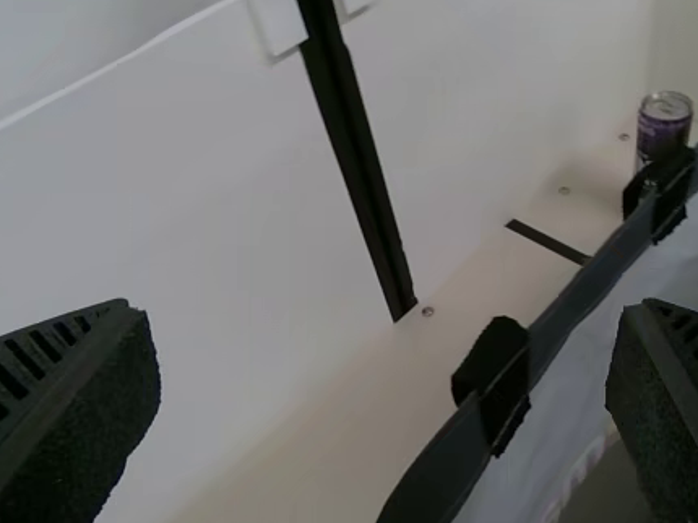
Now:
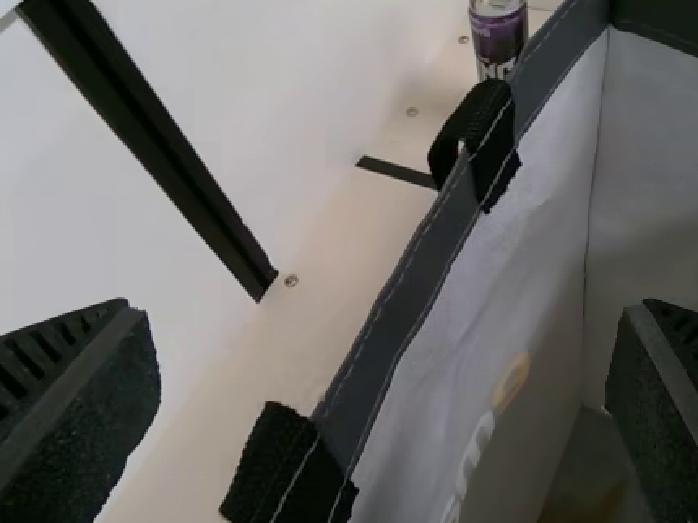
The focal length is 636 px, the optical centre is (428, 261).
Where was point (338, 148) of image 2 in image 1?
[494, 207]
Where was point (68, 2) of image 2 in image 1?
[333, 47]
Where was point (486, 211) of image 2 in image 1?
[654, 243]
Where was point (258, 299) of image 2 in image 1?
[396, 320]
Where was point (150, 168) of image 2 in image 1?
[349, 185]
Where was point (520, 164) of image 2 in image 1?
[685, 217]
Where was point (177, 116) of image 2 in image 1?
[380, 148]
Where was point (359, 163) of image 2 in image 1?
[508, 224]
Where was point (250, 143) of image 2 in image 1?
[427, 185]
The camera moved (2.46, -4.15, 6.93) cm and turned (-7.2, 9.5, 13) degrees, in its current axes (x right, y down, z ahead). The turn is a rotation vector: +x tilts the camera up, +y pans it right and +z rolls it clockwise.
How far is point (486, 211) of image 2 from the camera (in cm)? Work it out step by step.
In image 1: (654, 243)
Lens distortion: small
Without the rotation = (654, 243) rotated by (7.2, -9.5, -13) degrees = (526, 128)
Parallax in y = 128 - 211 = -83 px
Pixels from centre = 128 - 261 = -133 px
Depth = (focal length * move down - pixels from centre * move ahead) / parallax = (636 * (-4.15) - (-133) * 6.93) / (-83) = (-2639.4 - (-921.69)) / (-83) = -1717.71 / (-83) = 20.7 cm
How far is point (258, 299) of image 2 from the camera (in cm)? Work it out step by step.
In image 1: (396, 320)
Lens distortion: small
Without the rotation = (396, 320) rotated by (7.2, -9.5, -13) degrees = (295, 259)
Parallax in y = 259 - 299 = -40 px
Pixels from centre = 259 - 261 = -2 px
Depth = (focal length * move down - pixels from centre * move ahead) / parallax = (636 * (-4.15) - (-2) * 6.93) / (-40) = (-2639.4 - (-13.86)) / (-40) = -2625.54 / (-40) = 65.6 cm
